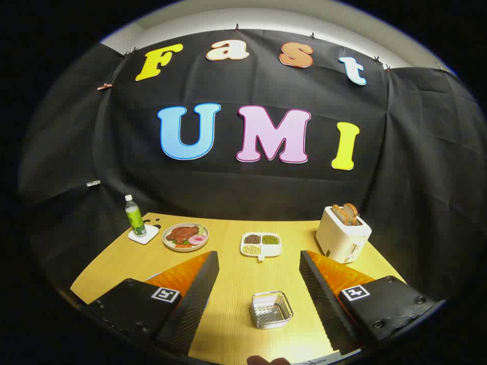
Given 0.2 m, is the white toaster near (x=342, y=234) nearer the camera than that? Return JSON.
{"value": false}
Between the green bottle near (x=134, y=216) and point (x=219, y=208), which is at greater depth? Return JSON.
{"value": "point (x=219, y=208)"}
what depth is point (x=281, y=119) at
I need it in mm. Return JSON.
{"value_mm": 751}
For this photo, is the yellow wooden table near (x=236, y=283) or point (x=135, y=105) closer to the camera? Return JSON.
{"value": "yellow wooden table near (x=236, y=283)"}
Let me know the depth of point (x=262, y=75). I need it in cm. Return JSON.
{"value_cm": 69.2}
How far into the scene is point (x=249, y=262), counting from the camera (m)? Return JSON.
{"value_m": 0.508}
